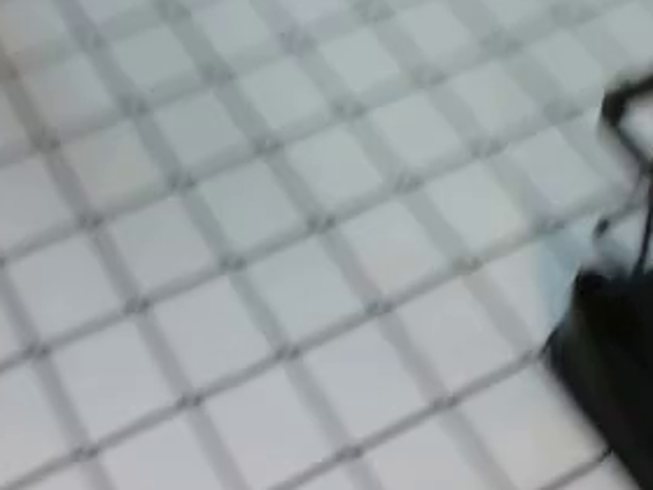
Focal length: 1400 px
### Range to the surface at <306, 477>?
Maybe 49.6 cm.

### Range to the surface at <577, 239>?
Maybe 55.7 cm.

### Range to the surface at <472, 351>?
Maybe 52.8 cm.

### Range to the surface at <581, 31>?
Maybe 62.9 cm.

